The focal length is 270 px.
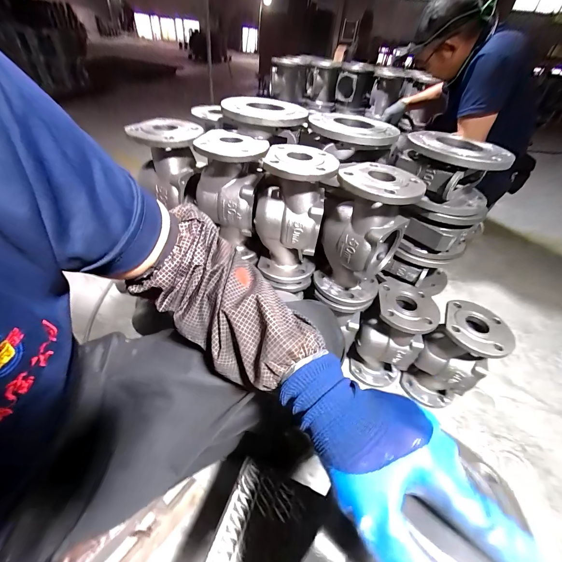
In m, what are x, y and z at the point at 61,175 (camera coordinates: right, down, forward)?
(-0.136, -0.066, 0.168)

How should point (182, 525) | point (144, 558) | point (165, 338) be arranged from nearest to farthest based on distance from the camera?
point (165, 338)
point (144, 558)
point (182, 525)

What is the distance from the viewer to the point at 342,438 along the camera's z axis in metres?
0.193

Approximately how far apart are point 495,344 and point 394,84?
5.159ft

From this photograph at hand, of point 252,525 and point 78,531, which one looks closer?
point 78,531

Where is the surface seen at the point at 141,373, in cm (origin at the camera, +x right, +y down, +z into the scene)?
(-15.6, 10.3, 30.2)

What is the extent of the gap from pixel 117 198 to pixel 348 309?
0.536 metres

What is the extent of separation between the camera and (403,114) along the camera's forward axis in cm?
140.4

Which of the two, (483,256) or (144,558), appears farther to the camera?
(483,256)

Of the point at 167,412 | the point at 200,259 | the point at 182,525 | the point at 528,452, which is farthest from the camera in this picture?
the point at 528,452

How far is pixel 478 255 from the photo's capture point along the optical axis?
1256mm

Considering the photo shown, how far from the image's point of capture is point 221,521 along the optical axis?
389 millimetres

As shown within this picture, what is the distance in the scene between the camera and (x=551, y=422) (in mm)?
760

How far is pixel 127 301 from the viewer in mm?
956

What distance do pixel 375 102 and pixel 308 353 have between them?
2060 millimetres

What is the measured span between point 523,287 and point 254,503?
52.33 inches

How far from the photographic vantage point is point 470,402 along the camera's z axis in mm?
775

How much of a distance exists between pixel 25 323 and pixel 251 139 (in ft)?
1.765

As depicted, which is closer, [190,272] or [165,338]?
[190,272]

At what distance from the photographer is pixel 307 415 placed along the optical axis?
0.211 metres

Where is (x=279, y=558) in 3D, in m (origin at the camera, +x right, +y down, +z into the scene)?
(-0.002, 0.382, 0.373)

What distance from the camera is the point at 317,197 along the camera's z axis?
1.919ft

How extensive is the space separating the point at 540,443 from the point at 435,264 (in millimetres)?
560
